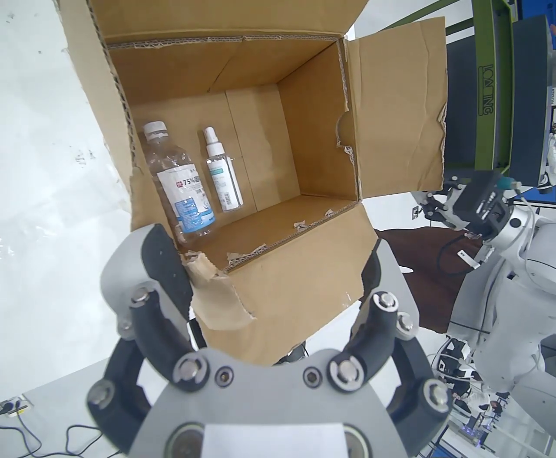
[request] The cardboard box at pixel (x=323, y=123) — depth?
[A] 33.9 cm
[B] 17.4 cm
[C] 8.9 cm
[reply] A
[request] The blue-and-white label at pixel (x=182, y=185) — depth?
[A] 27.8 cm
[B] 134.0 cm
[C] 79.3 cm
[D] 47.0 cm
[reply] A
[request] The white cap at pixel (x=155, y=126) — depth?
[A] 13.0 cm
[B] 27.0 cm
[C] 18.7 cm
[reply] B
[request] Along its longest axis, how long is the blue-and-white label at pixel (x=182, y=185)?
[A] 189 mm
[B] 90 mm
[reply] B
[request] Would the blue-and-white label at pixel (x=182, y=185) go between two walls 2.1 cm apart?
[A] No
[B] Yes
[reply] A
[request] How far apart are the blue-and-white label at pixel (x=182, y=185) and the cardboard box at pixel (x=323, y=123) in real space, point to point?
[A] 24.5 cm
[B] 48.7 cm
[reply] A
